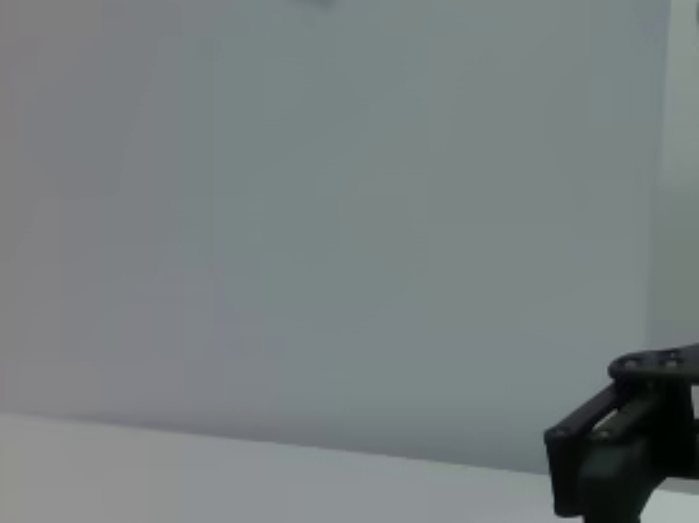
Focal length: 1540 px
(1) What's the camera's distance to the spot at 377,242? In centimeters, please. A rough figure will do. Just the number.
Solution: 90
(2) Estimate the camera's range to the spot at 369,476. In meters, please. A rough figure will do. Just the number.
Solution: 0.86
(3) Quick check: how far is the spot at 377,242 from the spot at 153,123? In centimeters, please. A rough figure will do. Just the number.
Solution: 15
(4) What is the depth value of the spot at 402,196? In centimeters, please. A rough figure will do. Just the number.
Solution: 89
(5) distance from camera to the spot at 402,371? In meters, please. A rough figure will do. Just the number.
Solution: 0.91
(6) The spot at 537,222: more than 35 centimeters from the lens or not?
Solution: yes
